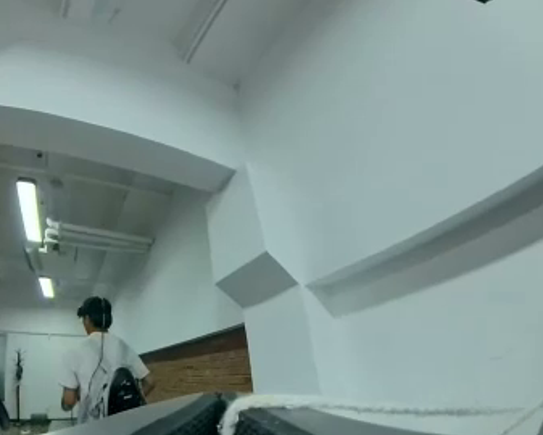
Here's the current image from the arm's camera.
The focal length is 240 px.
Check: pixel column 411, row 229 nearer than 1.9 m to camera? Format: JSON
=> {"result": true}
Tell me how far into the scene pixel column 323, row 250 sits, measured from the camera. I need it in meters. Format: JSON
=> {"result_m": 1.02}
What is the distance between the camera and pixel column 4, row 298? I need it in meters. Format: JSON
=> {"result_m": 3.07}
